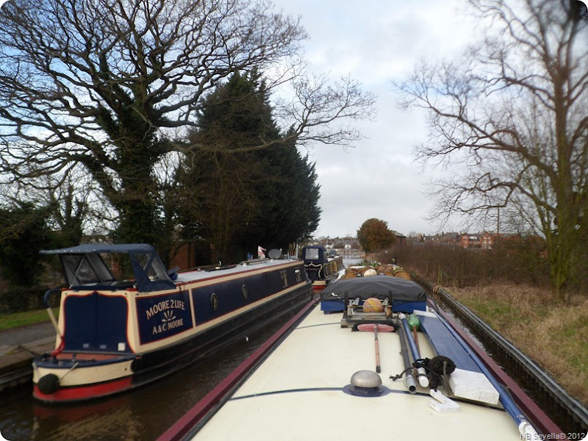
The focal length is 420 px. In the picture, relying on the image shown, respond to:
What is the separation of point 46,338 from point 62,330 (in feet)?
7.99

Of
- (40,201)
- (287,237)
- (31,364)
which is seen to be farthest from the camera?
(287,237)

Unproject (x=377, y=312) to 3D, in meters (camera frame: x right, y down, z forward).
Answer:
(1.21, 1.33, 6.09)

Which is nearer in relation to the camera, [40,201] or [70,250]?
[70,250]

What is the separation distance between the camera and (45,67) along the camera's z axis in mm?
13523

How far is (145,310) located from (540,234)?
1120 cm

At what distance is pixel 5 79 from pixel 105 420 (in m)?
11.3

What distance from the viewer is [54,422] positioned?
6.46 metres

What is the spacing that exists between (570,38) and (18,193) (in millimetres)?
15902

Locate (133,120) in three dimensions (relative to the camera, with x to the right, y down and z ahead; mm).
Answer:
(-6249, -3875, 16297)

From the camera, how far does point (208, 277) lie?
10055 mm

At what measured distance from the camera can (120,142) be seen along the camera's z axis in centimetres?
1487

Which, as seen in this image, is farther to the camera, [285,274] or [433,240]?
[433,240]

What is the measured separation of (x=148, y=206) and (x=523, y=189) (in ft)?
42.7

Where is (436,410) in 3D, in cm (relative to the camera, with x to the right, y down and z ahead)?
(112, 150, 330)

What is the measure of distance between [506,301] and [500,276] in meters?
5.05

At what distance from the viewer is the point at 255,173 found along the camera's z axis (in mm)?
21391

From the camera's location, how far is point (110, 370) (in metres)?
6.96

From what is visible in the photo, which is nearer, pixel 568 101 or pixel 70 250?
pixel 70 250

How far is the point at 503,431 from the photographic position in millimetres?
3109

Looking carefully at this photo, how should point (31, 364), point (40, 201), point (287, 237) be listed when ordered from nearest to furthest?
1. point (31, 364)
2. point (40, 201)
3. point (287, 237)

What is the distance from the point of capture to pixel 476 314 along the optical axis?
12484 millimetres

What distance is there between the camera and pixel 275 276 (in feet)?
47.4
